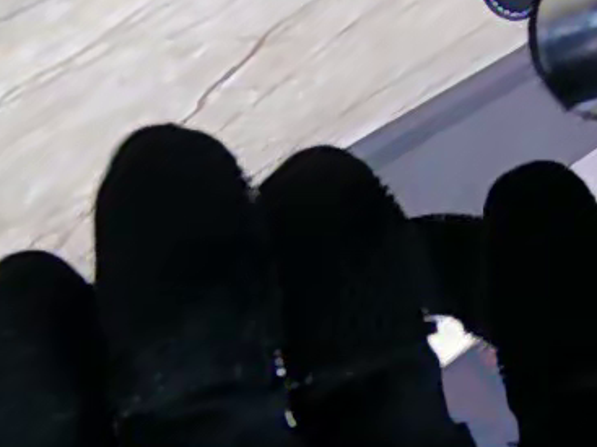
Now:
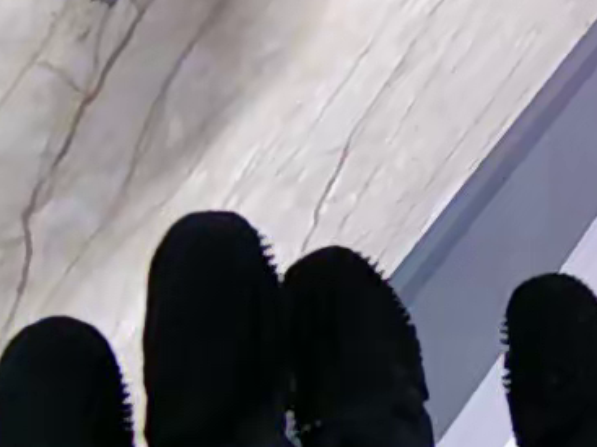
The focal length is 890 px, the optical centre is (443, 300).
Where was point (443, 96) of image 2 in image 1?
[390, 27]
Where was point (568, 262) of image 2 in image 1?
hidden
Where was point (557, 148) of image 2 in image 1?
[488, 127]
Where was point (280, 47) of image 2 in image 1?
out of view
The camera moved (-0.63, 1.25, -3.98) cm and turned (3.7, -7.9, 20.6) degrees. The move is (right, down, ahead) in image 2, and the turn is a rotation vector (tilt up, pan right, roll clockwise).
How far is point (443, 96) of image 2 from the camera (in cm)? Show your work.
Match in image 1: (390, 27)
Lens distortion: small
With the camera's turn undone = (390, 27) rotated by (-3.7, 7.9, -20.6) degrees = (430, 103)
Parallax in x = 430 - 443 = -13 px
Pixels from centre = 430 - 443 = -13 px
Depth = (focal length × move right - pixels from centre × move ahead) / parallax = (890 × (-0.63) - (-13) × (-3.98)) / (-13) = (-560.7 - 51.74) / (-13) = -612.44 / (-13) = 47.1 cm
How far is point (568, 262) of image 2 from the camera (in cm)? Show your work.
Match in image 1: hidden, so can't triangulate
Estimated depth ≈ 54.8 cm
